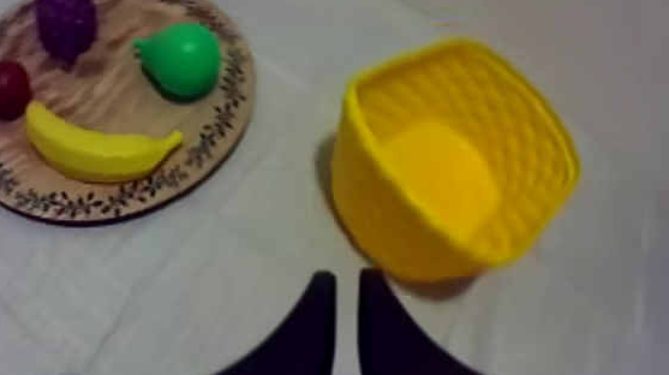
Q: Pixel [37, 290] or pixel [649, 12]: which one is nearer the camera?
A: Pixel [37, 290].
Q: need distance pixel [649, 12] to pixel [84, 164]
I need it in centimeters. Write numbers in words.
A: Sixty-one centimetres.
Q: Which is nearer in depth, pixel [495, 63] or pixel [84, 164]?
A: Pixel [84, 164].
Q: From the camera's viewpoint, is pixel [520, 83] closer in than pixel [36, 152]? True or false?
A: False.
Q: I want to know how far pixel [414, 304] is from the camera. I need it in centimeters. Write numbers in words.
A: Thirty-eight centimetres.
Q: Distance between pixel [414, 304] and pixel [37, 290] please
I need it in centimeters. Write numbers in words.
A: Thirty centimetres.
